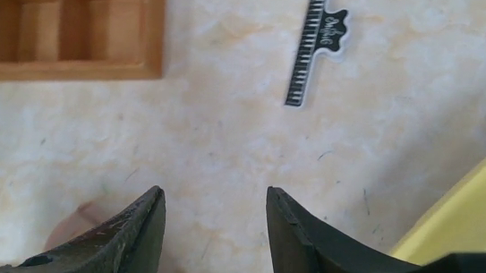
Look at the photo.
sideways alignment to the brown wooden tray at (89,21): Left by 14.1cm
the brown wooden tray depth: 37.1cm
